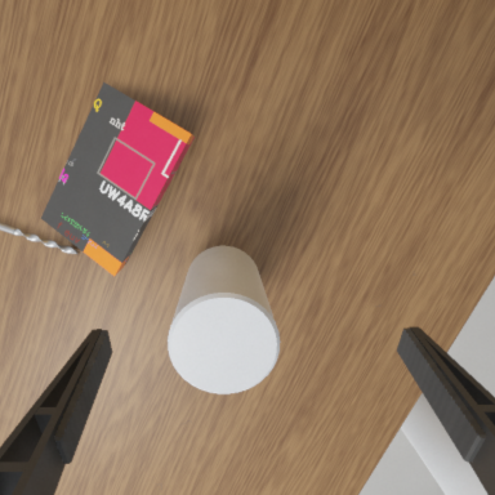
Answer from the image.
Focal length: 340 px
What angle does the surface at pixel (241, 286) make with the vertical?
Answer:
Roughly 0 deg
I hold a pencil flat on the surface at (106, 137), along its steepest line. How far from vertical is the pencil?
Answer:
Roughly 68 deg
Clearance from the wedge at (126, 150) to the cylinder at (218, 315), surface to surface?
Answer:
Roughly 3.4 cm
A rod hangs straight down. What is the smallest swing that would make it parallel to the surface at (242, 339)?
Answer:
Roughly 90 deg
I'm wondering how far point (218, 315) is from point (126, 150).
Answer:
Roughly 10.4 cm
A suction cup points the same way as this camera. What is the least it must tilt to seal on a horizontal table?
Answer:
Roughly 15 deg
